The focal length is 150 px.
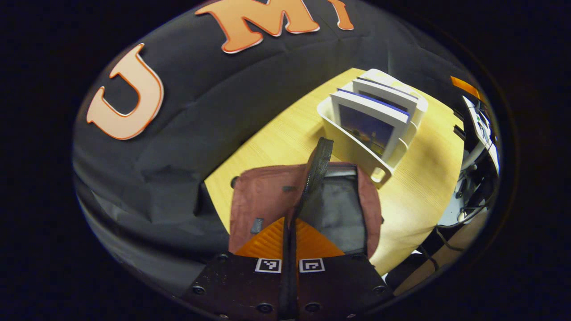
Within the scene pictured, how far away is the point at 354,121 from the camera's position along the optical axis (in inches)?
10.78

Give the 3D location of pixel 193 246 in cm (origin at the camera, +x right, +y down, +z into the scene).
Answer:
(-42.0, 43.8, 44.4)

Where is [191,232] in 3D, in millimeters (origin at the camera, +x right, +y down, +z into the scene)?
(-400, 335, 444)

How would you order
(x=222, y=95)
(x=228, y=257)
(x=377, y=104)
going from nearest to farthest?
1. (x=228, y=257)
2. (x=377, y=104)
3. (x=222, y=95)

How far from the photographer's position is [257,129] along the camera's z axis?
0.60 meters

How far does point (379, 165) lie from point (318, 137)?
0.30 metres

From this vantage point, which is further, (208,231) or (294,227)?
(208,231)

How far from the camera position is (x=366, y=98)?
213 millimetres

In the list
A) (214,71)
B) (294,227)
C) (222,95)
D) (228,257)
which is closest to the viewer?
(228,257)

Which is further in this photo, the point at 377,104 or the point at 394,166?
the point at 394,166

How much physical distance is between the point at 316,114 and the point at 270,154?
282 mm

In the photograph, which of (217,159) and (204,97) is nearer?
(204,97)

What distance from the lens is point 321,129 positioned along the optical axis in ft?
1.76

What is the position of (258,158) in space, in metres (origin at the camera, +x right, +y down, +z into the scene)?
(-0.109, -0.020, 0.571)

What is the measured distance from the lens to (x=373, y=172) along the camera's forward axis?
0.31 meters

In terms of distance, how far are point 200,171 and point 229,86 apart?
1.339ft

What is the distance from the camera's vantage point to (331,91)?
0.61 m

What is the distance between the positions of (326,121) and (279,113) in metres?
0.37

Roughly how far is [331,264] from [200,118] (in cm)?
46.0

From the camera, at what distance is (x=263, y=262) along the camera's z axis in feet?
0.21

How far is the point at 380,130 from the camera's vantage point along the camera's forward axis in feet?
0.75

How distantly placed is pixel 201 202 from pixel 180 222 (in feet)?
0.53

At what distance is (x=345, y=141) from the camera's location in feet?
1.03
